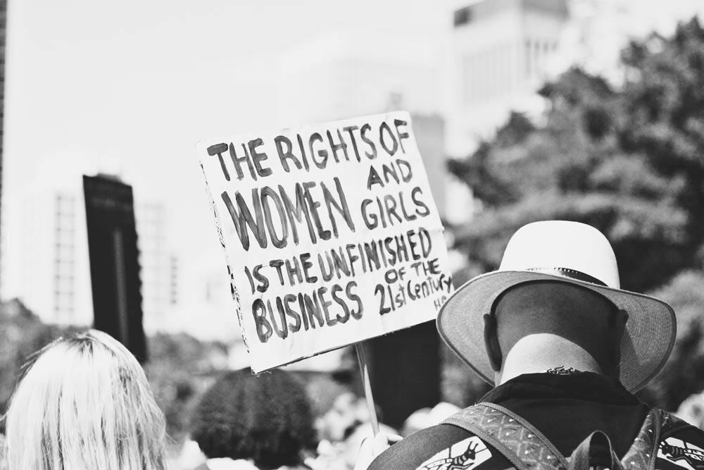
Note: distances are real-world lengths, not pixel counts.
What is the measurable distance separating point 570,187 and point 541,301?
19.6 metres

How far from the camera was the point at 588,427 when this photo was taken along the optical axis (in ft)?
6.75

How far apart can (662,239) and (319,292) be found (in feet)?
55.8

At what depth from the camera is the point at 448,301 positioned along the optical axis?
9.28 ft

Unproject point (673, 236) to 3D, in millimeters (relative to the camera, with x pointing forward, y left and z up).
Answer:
(18625, -6330, -28)

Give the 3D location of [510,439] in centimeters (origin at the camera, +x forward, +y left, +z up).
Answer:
(202, -34, -44)

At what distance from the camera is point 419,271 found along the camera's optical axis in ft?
11.6

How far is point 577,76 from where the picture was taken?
2328cm

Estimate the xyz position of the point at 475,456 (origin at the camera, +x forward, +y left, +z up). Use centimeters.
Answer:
(204, -27, -48)

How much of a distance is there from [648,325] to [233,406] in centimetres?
199

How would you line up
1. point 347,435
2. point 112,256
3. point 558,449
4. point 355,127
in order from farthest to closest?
point 347,435 > point 112,256 > point 355,127 > point 558,449

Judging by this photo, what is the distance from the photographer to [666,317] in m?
2.67

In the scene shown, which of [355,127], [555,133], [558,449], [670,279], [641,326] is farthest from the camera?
[555,133]

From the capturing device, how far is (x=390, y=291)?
11.2 ft

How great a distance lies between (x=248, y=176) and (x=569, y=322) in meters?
1.35

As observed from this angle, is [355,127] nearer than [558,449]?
No

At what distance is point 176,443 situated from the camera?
3.16 meters

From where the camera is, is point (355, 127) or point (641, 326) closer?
point (641, 326)

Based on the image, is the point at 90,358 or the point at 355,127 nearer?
the point at 90,358

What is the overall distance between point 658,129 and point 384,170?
16264mm

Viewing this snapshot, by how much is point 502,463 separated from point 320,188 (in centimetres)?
156

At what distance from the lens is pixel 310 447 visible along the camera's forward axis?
4.41 meters

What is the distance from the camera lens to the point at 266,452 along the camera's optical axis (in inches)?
160
